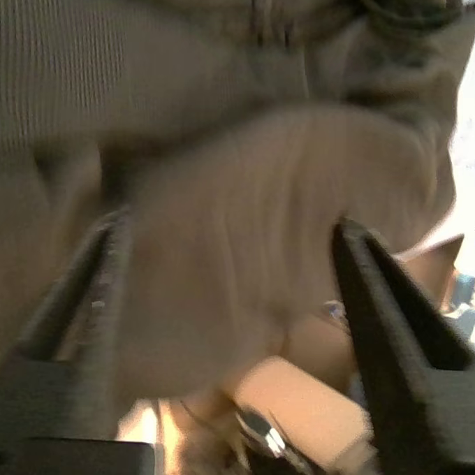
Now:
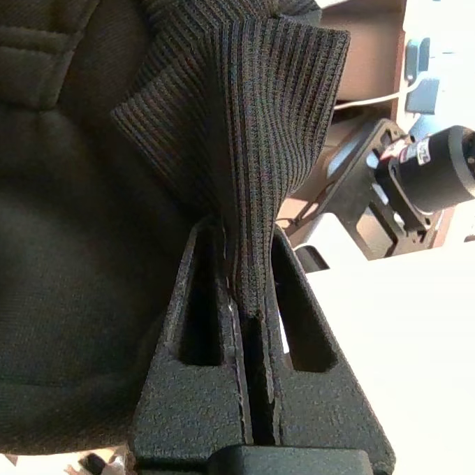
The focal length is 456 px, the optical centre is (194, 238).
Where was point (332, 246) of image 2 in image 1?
out of view
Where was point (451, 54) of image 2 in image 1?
out of view
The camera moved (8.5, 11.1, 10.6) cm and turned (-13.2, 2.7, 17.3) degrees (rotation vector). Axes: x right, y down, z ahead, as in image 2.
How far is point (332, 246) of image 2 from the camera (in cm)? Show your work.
Same point in image 1: out of view, so can't triangulate
Depth by eye ≈ 44.0 cm
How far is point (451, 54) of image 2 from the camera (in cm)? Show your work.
Same point in image 1: out of view, so can't triangulate
Depth by eye ≈ 134.7 cm
